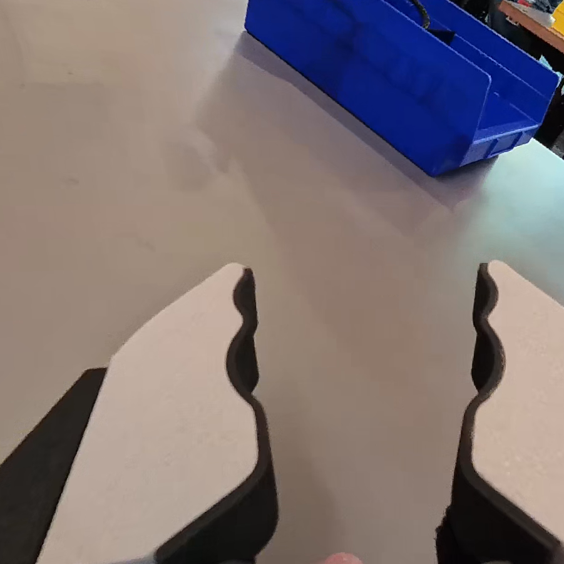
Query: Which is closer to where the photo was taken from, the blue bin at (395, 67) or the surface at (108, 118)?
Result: the surface at (108, 118)
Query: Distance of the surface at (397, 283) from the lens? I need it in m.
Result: 0.321m
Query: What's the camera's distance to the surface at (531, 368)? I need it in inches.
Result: 3.2in
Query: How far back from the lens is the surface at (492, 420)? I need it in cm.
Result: 7.3cm
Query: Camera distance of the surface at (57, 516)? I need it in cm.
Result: 7.1cm
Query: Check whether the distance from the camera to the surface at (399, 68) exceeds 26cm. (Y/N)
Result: Y
